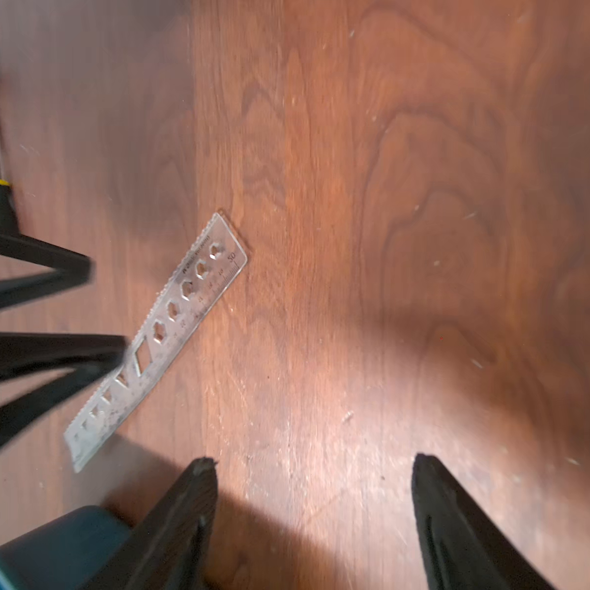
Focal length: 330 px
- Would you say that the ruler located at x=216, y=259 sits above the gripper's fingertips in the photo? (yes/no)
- Yes
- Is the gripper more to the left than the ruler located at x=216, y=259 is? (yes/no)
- No
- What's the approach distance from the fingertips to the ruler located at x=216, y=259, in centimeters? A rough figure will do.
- 10 centimeters
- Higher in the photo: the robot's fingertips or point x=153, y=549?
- The robot's fingertips
